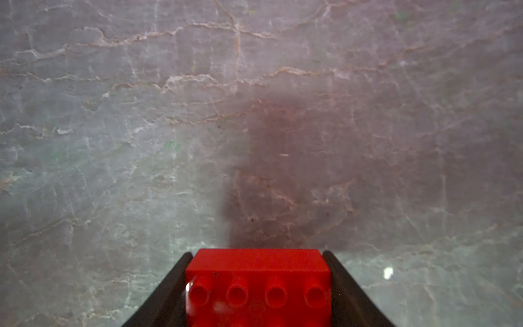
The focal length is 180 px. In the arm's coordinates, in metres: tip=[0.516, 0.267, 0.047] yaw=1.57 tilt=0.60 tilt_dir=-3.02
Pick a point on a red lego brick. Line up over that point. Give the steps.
Red lego brick: at (258, 283)
Going straight down, the gripper lands at: (259, 264)
Error right in the image ≈ 0.001 m
Error up in the image ≈ 0.002 m
Image right, in the arm's axes = (cos(yaw), sin(yaw)) = (cos(1.57), sin(1.57)) = (0.001, 1.000)
Image up, in the arm's axes = (-sin(yaw), cos(yaw)) = (-1.000, 0.001)
Move = error right × image right + error up × image up = 0.001 × (0.001, 1.000) + 0.002 × (-1.000, 0.001) = (-0.002, 0.001) m
New position = tip + move = (0.516, 0.267) + (-0.002, 0.001) = (0.514, 0.268) m
Length of the move = √((-0.002)² + 0.001²) = 0.002 m
Lined up already (within 0.02 m)? 0.002 < 0.02, so yes
